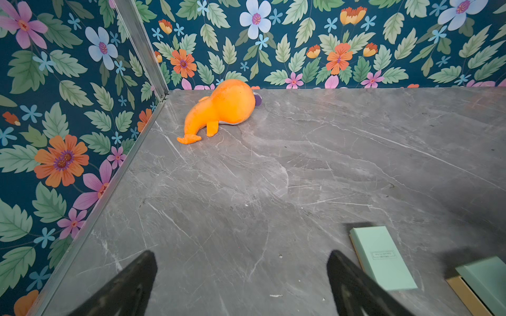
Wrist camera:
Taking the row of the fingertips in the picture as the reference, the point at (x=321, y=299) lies below it.
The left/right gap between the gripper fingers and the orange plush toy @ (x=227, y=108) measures 4.2 centimeters to the left.
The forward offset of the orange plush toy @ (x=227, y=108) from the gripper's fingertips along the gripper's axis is 38.5 centimeters.
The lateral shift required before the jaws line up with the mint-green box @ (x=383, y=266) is 19.8 centimeters to the right.
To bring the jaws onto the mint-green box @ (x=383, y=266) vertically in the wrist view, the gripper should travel 15.4 centimeters down.
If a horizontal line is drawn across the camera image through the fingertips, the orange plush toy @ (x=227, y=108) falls above it.
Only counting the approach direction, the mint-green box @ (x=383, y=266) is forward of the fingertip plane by 9.9 centimeters.
